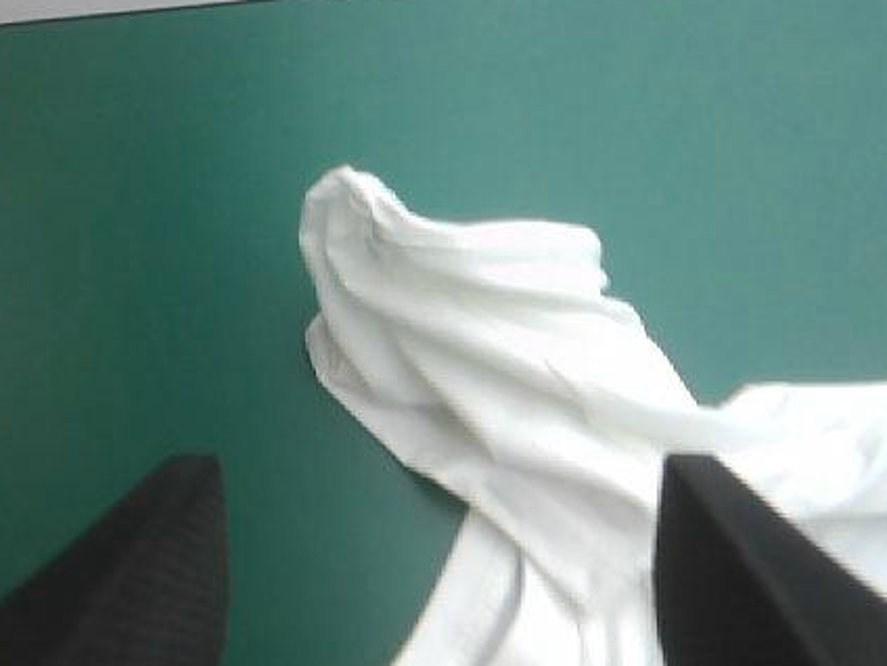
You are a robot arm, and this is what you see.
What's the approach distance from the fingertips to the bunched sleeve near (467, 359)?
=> Around 0.276 metres
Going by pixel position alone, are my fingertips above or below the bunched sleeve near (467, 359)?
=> Below
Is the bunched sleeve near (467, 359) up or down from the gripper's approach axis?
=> Down
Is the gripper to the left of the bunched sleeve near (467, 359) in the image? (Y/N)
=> Y
